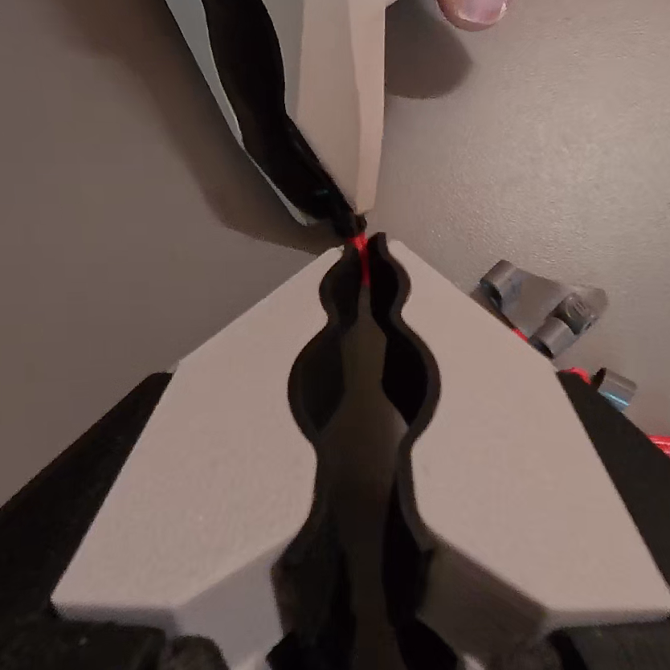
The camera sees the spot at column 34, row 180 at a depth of 0.16 m.
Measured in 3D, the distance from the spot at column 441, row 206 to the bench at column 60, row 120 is 0.10 m.
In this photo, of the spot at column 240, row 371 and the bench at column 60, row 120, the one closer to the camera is the spot at column 240, row 371.
